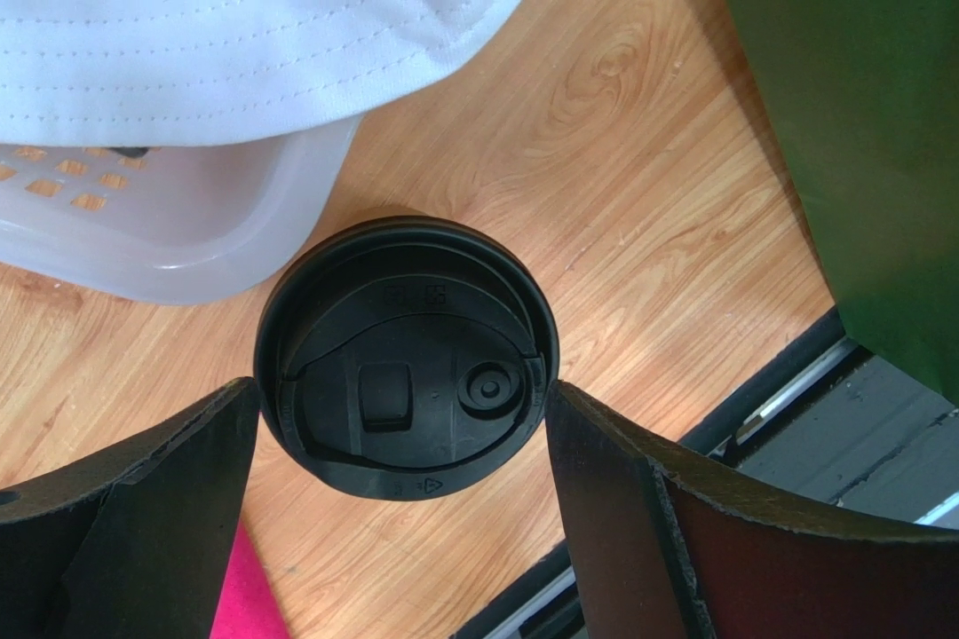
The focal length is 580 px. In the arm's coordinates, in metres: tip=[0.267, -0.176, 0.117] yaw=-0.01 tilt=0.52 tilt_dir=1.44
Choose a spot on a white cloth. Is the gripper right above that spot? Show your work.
White cloth: at (19, 72)
Going straight down, the gripper lands at: (400, 387)
Offset right in the image ≈ -0.084 m
Offset up in the image ≈ 0.076 m
Image right, in the arm's axes = (cos(yaw), sin(yaw)) = (cos(-0.01), sin(-0.01)) = (1.000, -0.010)
Image up, in the arm's axes = (-sin(yaw), cos(yaw)) = (0.010, 1.000)
Move = offset right * image right + offset up * image up = -0.084 * (1.000, -0.010) + 0.076 * (0.010, 1.000) = (-0.083, 0.077) m
Target = tip + move = (0.267, -0.176) + (-0.083, 0.077) = (0.184, -0.099) m
Length of the move = sqrt((-0.083)^2 + 0.077^2) = 0.113 m
Lined up (within 0.02 m)? 0.113 >= 0.02, so no
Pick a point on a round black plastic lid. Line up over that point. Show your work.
Round black plastic lid: at (407, 344)
Going straight down, the gripper lands at: (400, 387)
Offset right in the image ≈ 0.001 m
Offset up in the image ≈ 0.012 m
Image right, in the arm's axes = (cos(yaw), sin(yaw)) = (cos(-0.01), sin(-0.01)) = (1.000, -0.010)
Image up, in the arm's axes = (-sin(yaw), cos(yaw)) = (0.010, 1.000)
Move = offset right * image right + offset up * image up = 0.001 * (1.000, -0.010) + 0.012 * (0.010, 1.000) = (0.001, 0.012) m
Target = tip + move = (0.267, -0.176) + (0.001, 0.012) = (0.268, -0.164) m
Length of the move = sqrt(0.001^2 + 0.012^2) = 0.012 m
Lined up to begin with (within 0.02 m)? 0.012 < 0.02, so yes
